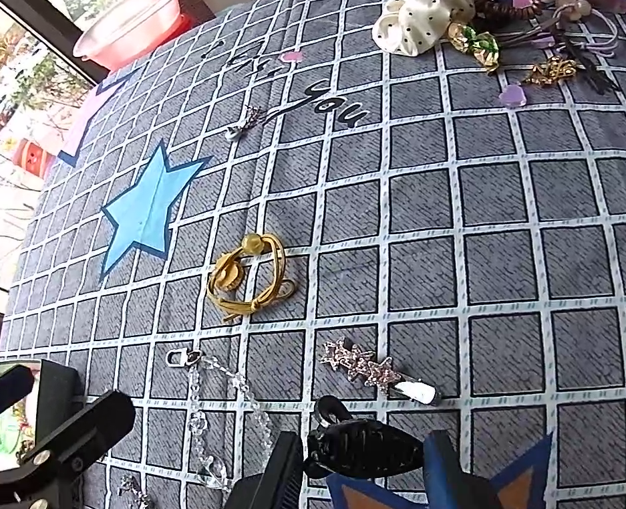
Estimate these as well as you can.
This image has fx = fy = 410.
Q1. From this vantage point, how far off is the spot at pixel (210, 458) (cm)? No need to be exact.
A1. about 20 centimeters

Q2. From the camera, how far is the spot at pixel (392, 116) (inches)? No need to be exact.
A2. about 10 inches

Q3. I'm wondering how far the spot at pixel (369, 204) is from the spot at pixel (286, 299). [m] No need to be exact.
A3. about 0.07 meters

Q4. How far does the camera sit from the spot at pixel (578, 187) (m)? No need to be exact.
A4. about 0.18 meters

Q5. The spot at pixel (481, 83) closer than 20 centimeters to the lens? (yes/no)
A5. no

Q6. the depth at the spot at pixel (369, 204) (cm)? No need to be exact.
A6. about 23 centimeters

